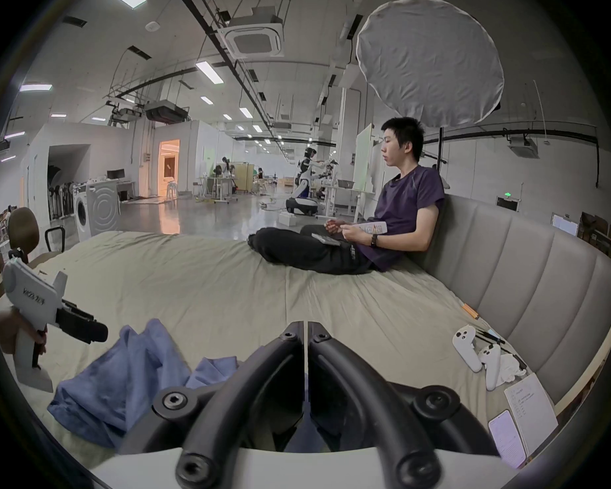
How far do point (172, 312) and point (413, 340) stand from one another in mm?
593

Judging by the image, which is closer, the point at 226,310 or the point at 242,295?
the point at 226,310

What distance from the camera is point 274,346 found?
7.9cm

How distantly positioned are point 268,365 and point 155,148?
8538 mm

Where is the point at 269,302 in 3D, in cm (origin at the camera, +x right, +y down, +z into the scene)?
(-9.5, 15.6, 48.2)

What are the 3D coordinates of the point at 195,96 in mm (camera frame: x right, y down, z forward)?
(-4097, -5454, 4707)

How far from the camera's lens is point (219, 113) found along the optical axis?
18.719ft

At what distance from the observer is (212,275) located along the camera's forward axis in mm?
574

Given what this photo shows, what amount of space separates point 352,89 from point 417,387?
23.088 feet

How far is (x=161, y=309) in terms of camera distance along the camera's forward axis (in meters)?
0.369

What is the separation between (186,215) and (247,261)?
3.885 meters

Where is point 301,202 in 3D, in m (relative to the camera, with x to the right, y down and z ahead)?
(-0.091, -0.924, 4.062)

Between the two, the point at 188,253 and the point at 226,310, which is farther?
the point at 188,253

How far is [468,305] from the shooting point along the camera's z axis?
454 mm

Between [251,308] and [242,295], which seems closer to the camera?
[251,308]

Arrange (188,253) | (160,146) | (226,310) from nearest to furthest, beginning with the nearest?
(226,310), (188,253), (160,146)

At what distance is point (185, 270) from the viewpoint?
1.885 ft

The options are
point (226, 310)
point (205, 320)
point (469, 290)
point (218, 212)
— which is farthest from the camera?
point (218, 212)

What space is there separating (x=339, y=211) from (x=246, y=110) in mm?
5454

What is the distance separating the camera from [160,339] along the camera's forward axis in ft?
0.924

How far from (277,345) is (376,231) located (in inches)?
28.20

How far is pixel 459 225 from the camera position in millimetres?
546

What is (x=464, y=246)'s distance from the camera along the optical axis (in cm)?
51.7
